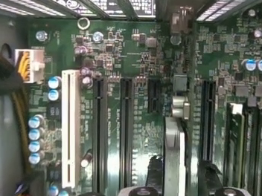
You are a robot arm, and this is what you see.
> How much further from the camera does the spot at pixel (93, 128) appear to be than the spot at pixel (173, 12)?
~0.058 m.
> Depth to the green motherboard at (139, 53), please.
~0.220 m.
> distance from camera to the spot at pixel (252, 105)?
~0.203 m.
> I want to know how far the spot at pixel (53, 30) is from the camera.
~0.223 m.
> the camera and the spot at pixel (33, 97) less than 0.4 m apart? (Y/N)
Y.
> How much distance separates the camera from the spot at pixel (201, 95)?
~0.218 m.
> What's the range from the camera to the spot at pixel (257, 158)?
~0.222 m.
